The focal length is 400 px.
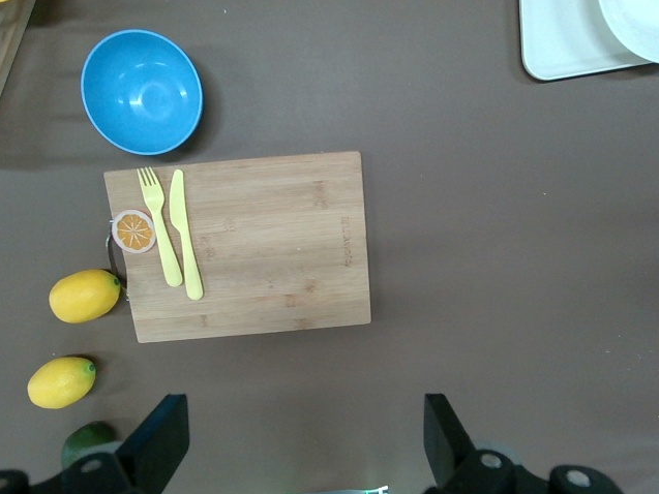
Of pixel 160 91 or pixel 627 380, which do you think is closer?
pixel 160 91

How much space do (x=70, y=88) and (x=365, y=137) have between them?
0.38 metres

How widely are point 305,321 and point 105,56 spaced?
1.319ft

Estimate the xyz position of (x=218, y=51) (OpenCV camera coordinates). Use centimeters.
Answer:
(-13.7, -24.3, 49.7)

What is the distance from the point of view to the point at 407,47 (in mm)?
503

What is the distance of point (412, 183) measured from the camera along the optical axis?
538 mm

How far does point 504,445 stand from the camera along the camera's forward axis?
62.5 centimetres

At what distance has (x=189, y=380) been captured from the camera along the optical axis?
58.5 cm

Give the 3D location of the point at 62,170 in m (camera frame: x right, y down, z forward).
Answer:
(-0.346, -0.100, 0.519)

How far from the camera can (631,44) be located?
51.0 cm

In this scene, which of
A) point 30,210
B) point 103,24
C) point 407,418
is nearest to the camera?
point 103,24

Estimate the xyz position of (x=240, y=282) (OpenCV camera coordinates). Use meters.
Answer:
(-0.120, 0.048, 0.543)

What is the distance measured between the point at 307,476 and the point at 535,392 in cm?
37.8

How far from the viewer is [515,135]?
1.739 ft

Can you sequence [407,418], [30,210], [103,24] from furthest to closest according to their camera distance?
[407,418] → [30,210] → [103,24]

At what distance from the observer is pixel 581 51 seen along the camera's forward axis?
1.673ft

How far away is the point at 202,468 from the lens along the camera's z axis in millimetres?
616

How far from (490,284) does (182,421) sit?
0.51 meters

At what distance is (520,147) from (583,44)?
0.14m

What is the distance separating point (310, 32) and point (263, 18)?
0.197ft

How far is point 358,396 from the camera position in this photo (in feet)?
1.96

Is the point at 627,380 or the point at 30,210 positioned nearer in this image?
the point at 30,210
